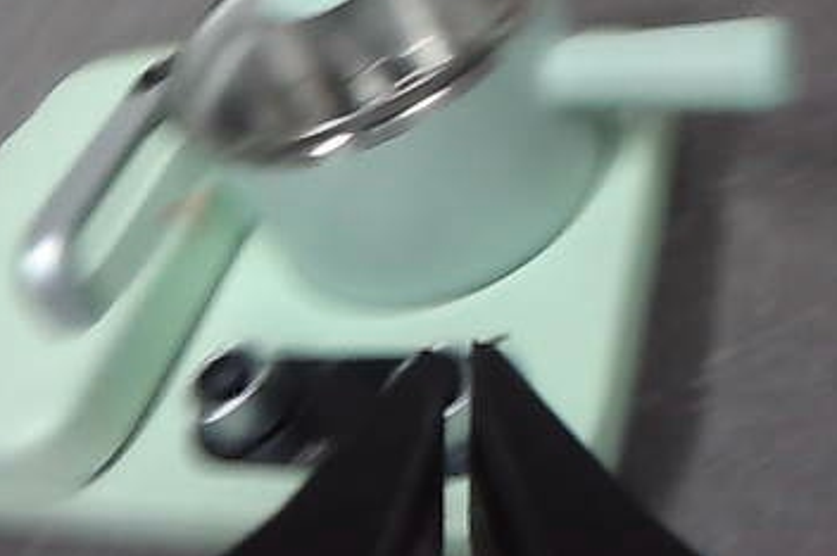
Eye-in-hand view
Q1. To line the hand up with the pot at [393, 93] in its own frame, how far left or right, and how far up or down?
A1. 2 centimetres left and 5 centimetres down

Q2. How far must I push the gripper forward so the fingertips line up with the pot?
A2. 23 centimetres

